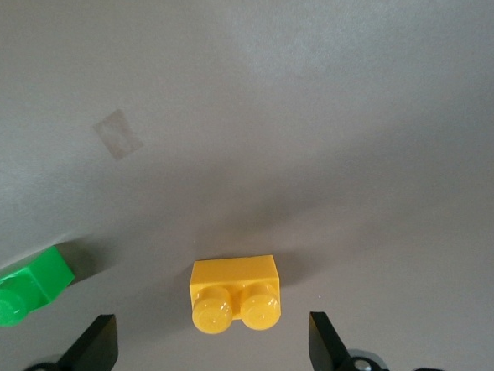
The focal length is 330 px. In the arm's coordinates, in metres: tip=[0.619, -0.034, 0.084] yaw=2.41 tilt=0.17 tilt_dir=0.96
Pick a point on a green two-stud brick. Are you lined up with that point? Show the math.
Green two-stud brick: at (10, 298)
Where the gripper would land: (218, 246)
Error right in the picture ≈ -0.127 m
Error up in the picture ≈ -0.007 m
Picture right, in the arm's axes = (cos(yaw), sin(yaw)) = (cos(2.41), sin(2.41)) = (-0.744, 0.668)
Picture up, in the arm's axes = (-sin(yaw), cos(yaw)) = (-0.668, -0.744)
Move = error right × picture right + error up × picture up = -0.127 × (-0.744, 0.668) + (-0.007) × (-0.668, -0.744) = (0.099, -0.080) m
Target = tip + move = (0.619, -0.034) + (0.099, -0.080) = (0.718, -0.114) m
Distance to move = √(0.099² + (-0.080)²) = 0.127 m
Lined up (within 0.02 m)? 0.127 ≥ 0.02, so no
